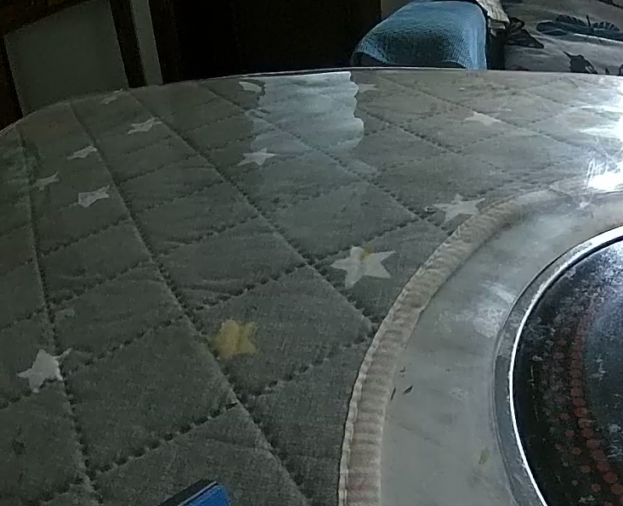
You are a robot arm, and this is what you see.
farther from camera: the worktop @ (x=432, y=418) or the quilted cover @ (x=92, y=290)? Use a full sentence.
Between the worktop @ (x=432, y=418) and the quilted cover @ (x=92, y=290), the greater distance from the camera belongs to the quilted cover.
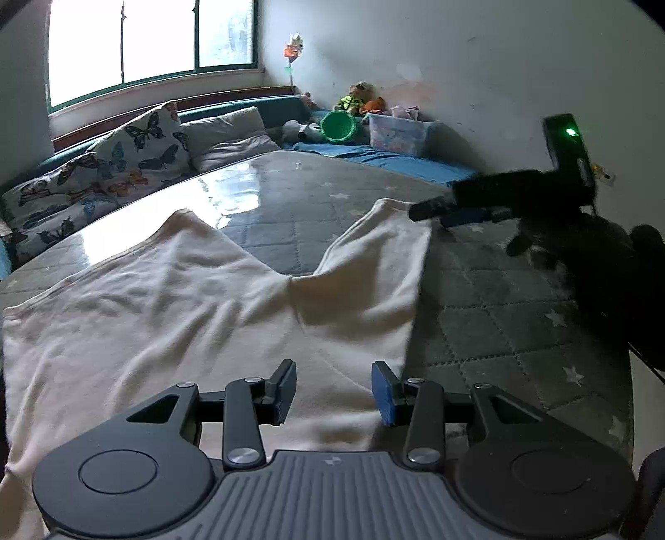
farther from camera: the quilted table @ (x=498, y=299) or the cream garment @ (x=175, y=315)? Use a full sentence.
Between the quilted table @ (x=498, y=299) and the cream garment @ (x=175, y=315), the greater distance from the camera belongs to the quilted table.
